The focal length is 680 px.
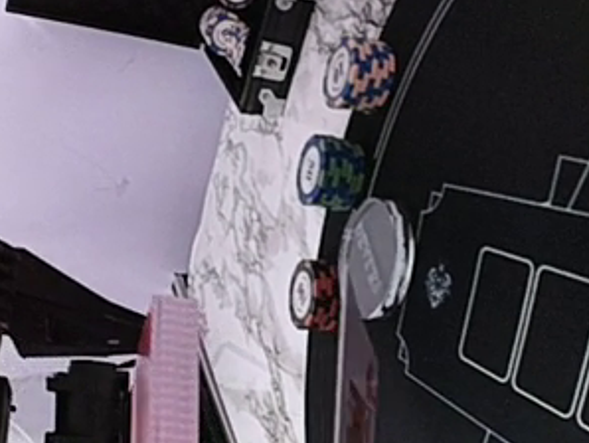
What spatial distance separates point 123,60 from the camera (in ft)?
2.267

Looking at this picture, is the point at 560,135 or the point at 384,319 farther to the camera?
the point at 384,319

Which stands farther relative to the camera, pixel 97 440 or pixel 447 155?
pixel 97 440

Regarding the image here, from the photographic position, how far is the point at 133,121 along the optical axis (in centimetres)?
72.2

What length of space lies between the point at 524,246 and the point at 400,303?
89 mm

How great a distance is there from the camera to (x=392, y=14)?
0.361 meters

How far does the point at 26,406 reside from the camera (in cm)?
52.5

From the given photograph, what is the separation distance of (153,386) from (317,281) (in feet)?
0.520

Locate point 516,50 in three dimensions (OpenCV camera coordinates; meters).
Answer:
(0.088, -0.068, 0.255)

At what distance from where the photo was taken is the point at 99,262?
78.6 cm

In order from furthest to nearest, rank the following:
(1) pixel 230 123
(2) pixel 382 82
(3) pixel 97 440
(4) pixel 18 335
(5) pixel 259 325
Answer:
1. (1) pixel 230 123
2. (3) pixel 97 440
3. (5) pixel 259 325
4. (2) pixel 382 82
5. (4) pixel 18 335

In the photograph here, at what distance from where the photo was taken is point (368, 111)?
36.6cm

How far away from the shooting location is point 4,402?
0.266 metres

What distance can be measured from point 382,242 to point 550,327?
0.116 m

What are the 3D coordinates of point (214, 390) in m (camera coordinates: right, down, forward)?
(-0.072, 0.150, 0.595)

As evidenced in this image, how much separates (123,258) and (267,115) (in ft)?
1.156

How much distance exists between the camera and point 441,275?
0.287m

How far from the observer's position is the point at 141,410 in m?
0.239

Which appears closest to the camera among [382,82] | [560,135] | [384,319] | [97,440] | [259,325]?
[560,135]

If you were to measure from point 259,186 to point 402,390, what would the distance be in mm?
272

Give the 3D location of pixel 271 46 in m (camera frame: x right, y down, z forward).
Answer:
(-0.017, -0.127, 0.486)

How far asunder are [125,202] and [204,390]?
24.8 centimetres

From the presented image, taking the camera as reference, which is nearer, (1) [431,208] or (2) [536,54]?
(2) [536,54]
